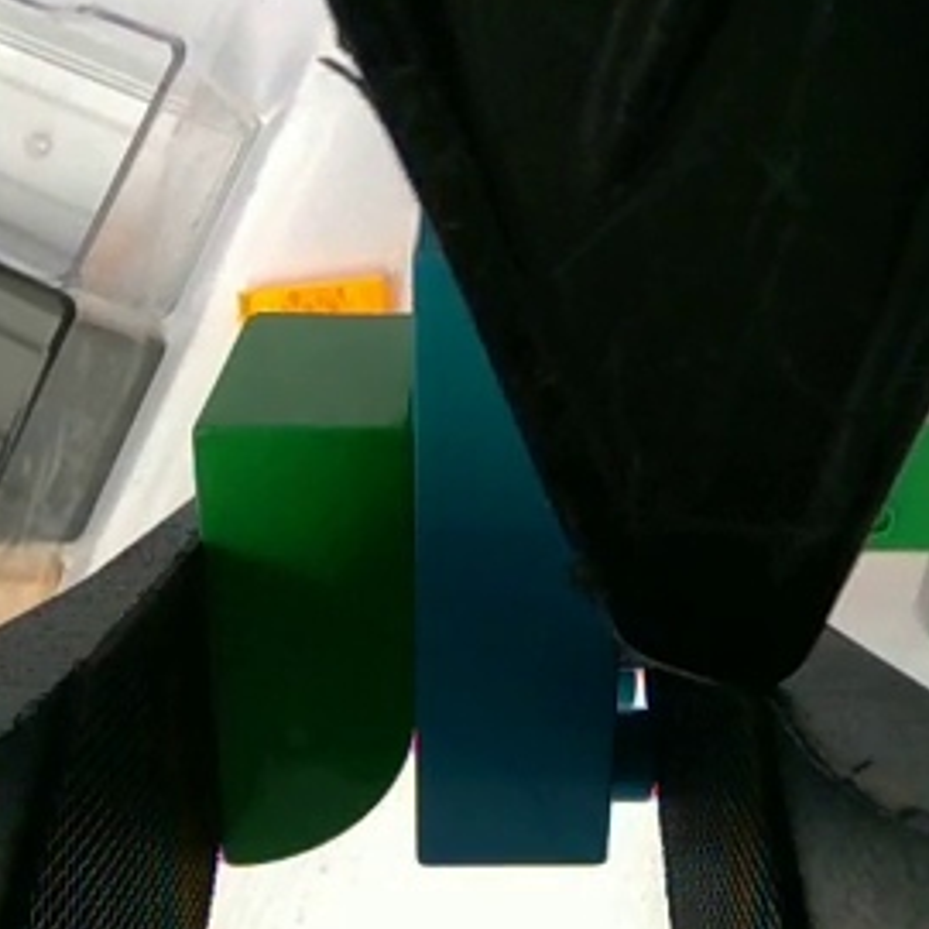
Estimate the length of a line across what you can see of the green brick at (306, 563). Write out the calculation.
True size ≈ 5.3 cm
Edges: (301, 316), (312, 843)
Size in pixels = √((312 - 301)² + (843 - 316)²) = 527 px
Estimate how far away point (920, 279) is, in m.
0.077
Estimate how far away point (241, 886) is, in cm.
40.8
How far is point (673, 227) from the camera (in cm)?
7.8
